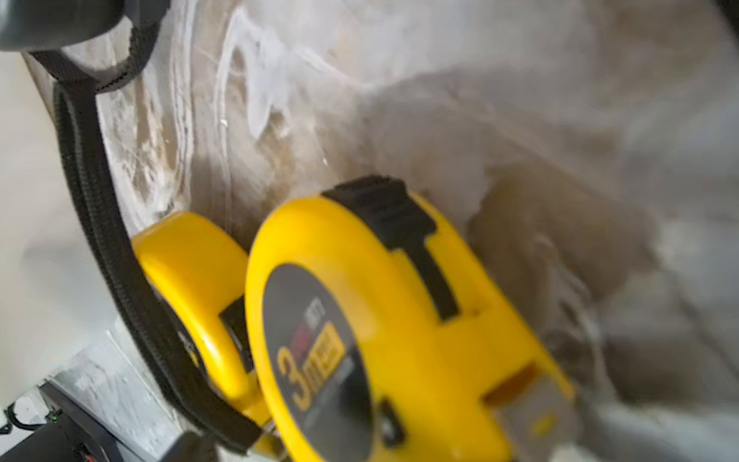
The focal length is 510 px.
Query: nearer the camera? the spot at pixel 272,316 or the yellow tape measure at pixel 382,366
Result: The yellow tape measure at pixel 382,366
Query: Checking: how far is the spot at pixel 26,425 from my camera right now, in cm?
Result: 54.9 cm
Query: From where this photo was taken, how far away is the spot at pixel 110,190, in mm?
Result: 121 mm
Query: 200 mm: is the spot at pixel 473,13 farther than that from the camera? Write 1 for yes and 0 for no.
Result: 0
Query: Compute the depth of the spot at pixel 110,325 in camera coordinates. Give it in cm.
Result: 22.0 cm
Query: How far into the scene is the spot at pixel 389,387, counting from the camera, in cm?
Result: 7.5 cm
